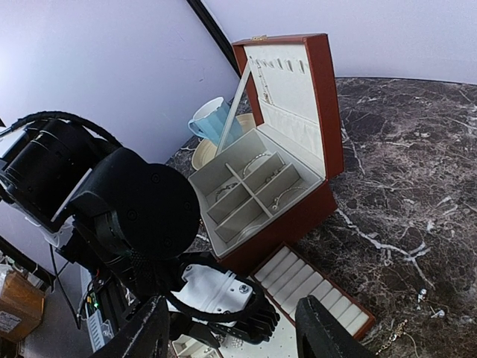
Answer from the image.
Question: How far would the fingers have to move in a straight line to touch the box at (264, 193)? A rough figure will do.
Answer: Measured from the fingertips, the box at (264, 193) is 305 mm away.

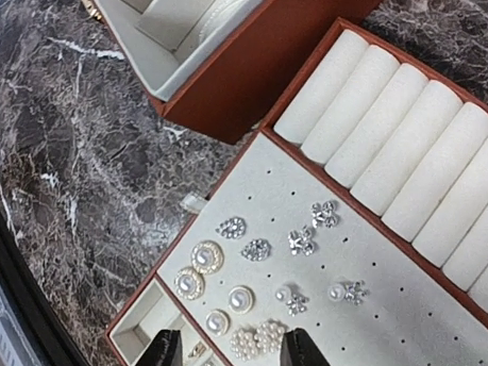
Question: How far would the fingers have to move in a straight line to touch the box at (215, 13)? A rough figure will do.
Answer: Measured from the fingertips, the box at (215, 13) is 181 mm away.

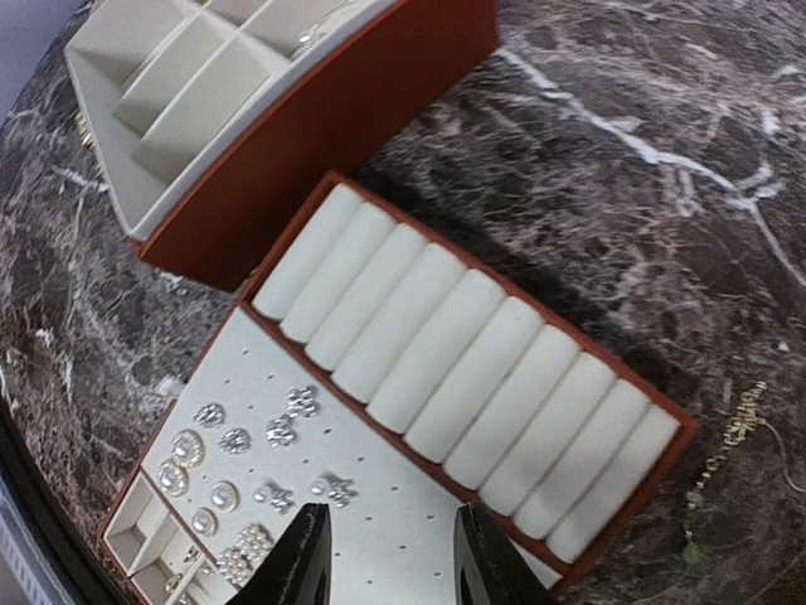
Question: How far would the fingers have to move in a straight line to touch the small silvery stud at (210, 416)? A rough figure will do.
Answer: Measured from the fingertips, the small silvery stud at (210, 416) is 89 mm away.

